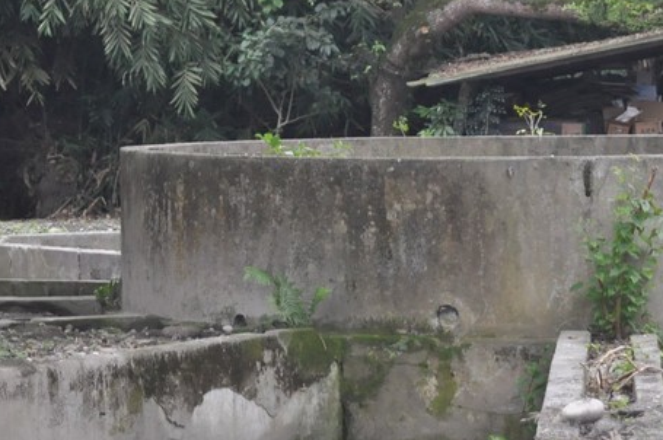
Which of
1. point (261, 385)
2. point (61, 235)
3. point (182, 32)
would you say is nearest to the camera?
point (261, 385)

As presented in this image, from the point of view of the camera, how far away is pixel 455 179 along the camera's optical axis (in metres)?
7.22

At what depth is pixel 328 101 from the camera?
19908mm

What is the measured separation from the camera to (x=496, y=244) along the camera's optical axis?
7.21 metres

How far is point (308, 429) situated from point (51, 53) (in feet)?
44.3

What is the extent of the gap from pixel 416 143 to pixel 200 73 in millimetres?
8004

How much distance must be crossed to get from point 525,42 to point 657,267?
13.7m

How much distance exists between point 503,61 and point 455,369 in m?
11.6

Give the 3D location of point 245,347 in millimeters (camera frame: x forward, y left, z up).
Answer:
(6918, 397, -588)

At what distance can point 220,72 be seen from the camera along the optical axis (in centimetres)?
1882

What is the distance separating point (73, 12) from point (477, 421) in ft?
39.7

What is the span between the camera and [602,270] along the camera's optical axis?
274 inches

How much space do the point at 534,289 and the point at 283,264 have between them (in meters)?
1.27

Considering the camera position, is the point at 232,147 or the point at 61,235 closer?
the point at 232,147

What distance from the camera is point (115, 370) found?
21.1ft

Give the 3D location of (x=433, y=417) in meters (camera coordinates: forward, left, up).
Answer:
(7.20, -0.49, -0.95)

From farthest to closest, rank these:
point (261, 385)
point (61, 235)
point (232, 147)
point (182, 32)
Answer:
point (182, 32) → point (61, 235) → point (232, 147) → point (261, 385)

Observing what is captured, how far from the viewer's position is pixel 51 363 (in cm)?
626

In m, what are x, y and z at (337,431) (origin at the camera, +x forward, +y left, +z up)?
(7.28, -0.03, -1.03)

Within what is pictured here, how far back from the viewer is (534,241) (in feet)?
23.6

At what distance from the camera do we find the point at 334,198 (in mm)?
7416

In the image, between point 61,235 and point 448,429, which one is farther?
point 61,235
